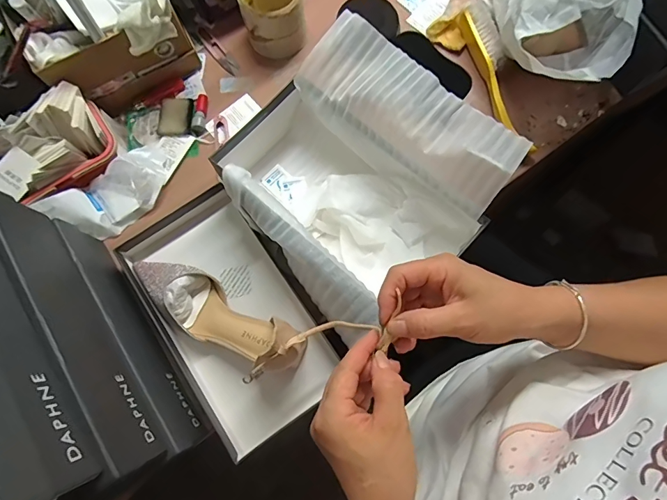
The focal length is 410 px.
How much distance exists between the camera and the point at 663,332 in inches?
12.63

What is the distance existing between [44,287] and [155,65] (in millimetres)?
348

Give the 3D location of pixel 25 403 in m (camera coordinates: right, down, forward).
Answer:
(-0.216, 0.108, 0.291)

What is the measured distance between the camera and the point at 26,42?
49.6 cm

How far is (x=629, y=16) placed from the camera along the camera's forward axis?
47.5 cm

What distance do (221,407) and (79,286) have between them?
0.210 metres

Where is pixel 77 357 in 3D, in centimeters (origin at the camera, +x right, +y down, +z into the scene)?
(-22.6, 9.5, 36.6)

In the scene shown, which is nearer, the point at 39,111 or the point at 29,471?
the point at 29,471

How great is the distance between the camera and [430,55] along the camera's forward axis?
56.9 cm

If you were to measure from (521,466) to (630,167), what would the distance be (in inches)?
35.94

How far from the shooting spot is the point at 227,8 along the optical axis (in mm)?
606

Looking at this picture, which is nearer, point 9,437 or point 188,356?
point 9,437

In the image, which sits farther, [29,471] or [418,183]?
[418,183]

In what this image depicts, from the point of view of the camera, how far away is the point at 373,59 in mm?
481

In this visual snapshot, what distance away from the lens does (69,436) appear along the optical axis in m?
0.310

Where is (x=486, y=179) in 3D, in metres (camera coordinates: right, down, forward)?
(0.160, -0.074, 0.430)

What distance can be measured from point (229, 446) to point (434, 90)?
0.453 m

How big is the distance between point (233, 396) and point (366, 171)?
33.2cm

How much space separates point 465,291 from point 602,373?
0.507 feet

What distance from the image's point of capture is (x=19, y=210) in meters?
0.421

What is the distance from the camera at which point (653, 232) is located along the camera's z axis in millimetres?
1021

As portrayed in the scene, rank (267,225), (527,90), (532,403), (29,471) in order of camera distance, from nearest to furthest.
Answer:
1. (29,471)
2. (532,403)
3. (267,225)
4. (527,90)

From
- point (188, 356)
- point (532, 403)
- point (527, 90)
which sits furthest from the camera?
point (527, 90)
